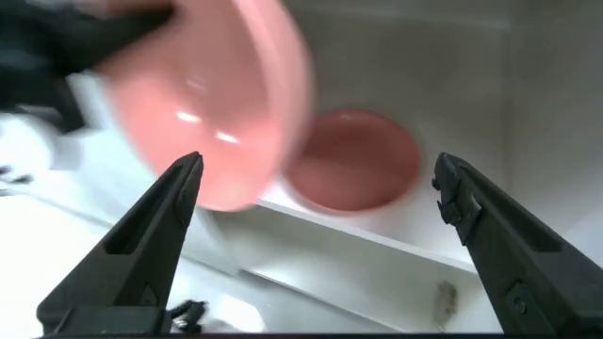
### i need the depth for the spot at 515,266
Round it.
The depth is 8 centimeters.

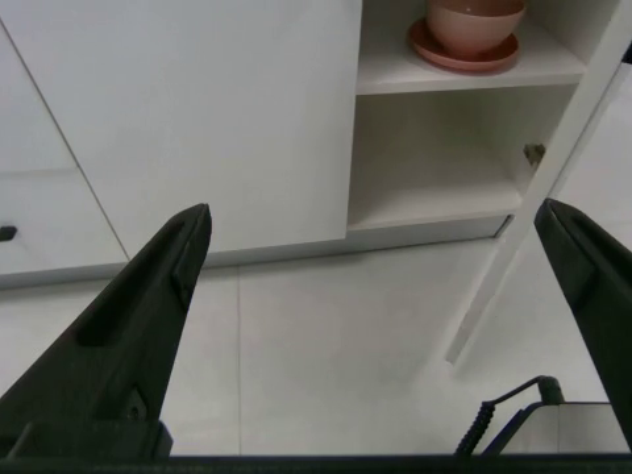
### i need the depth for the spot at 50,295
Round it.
The depth is 87 centimeters.

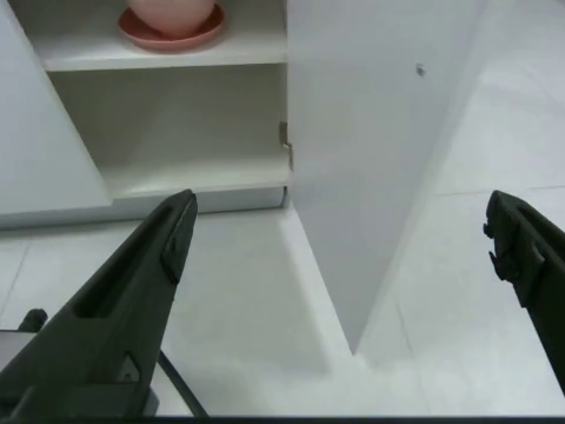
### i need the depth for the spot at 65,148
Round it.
The depth is 70 centimeters.

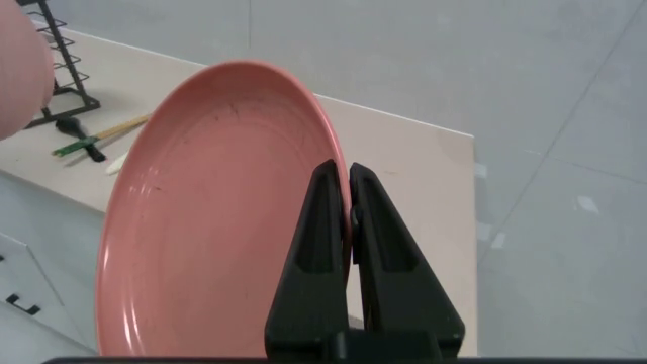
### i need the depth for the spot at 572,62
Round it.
The depth is 64 centimeters.

